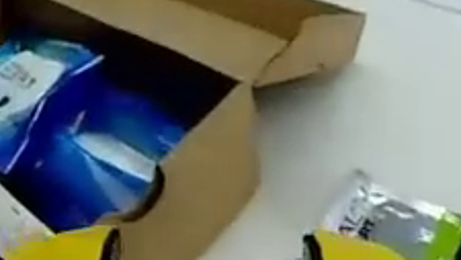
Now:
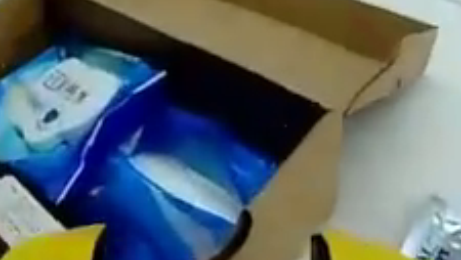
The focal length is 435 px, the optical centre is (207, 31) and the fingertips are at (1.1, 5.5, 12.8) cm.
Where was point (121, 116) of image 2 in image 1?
[62, 96]
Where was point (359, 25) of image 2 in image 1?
[281, 11]
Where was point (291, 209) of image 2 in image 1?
[211, 175]
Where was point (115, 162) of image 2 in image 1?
[59, 139]
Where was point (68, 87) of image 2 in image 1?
[20, 75]
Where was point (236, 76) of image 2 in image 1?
[166, 58]
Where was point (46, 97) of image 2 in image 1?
[1, 85]
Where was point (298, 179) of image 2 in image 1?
[211, 145]
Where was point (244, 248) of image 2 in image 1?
[160, 204]
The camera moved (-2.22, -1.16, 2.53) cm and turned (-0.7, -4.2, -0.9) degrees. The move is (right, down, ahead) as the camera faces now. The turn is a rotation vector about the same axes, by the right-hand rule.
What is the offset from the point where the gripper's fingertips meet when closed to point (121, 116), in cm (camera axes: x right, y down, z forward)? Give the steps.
Match in image 1: (62, 96)
Lens distortion: small
Corrected for the turn = (62, 96) rotated by (0.7, 4.2, 0.9) degrees = (96, 87)
Disparity in y = 87 - 116 = -29 px
Pixels from centre = 87 - 31 = 56 px
Depth = (focal length * move down - pixels from centre * move ahead) / disparity = (435 * (-1.16) - 56 * 2.53) / (-29) = (-504.6 - 141.68) / (-29) = -646.28 / (-29) = 22.3 cm
Right of the camera ≈ -4.5 cm
Down from the camera ≈ 4.5 cm
From the fingertips = (right, down, depth) - fingertips = (-4.5, 4.5, 22.3) - (1.1, 5.5, 12.8) = (-5.6, -1.0, 9.5) cm
Between the fingers? no
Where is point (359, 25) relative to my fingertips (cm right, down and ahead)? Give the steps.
Match in image 1: (281, 11)
Lens distortion: too large to triangulate
Depth ≈ 32.7 cm
Right of the camera ≈ 11.9 cm
Down from the camera ≈ -0.4 cm
From the fingertips = (right, down, depth) - fingertips = (11.9, -0.4, 32.7) - (1.1, 5.5, 12.8) = (10.8, -5.9, 19.9) cm
Between the fingers? no
